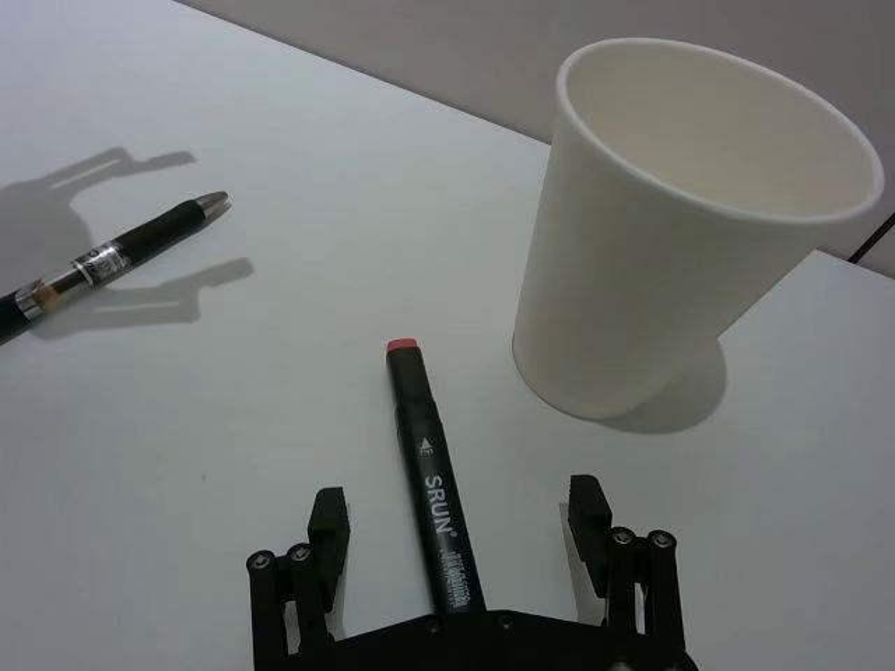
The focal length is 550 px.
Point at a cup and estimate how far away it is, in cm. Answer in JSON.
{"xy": [671, 236], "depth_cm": 12.9}
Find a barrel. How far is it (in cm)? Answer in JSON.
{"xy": [427, 463], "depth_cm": 18.6}
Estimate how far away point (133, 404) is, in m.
0.200
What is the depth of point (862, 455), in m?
0.233
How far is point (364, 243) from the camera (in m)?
0.268
